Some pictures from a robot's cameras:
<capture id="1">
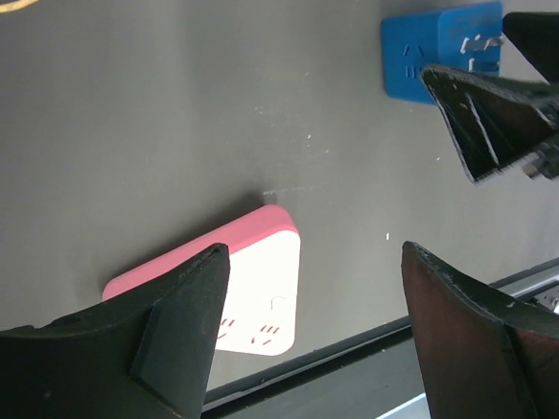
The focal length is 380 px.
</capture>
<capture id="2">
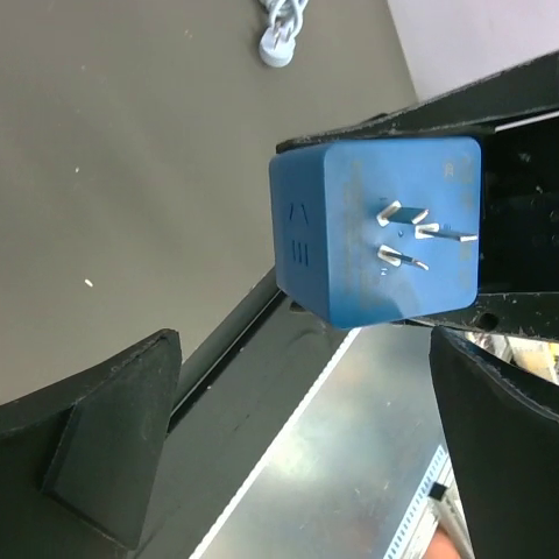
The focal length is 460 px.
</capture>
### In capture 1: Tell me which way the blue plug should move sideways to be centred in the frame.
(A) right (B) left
B

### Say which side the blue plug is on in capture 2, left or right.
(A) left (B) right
B

